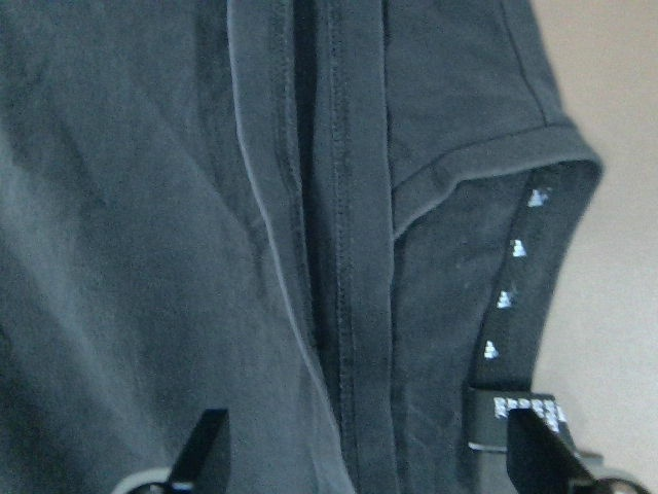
Pixel <40, 141> from pixel <560, 76>, distance?
1. 49.9 centimeters 2. 10.7 centimeters 3. 23.1 centimeters 4. 108.1 centimeters
3
How far away from the viewer does pixel <526, 70> sit?
1. 39.7 centimeters 2. 20.9 centimeters
2
Please compute the straight-line distance between pixel <526, 70> and pixel <287, 36>.
1. 10.6 centimeters 2. 20.8 centimeters
1
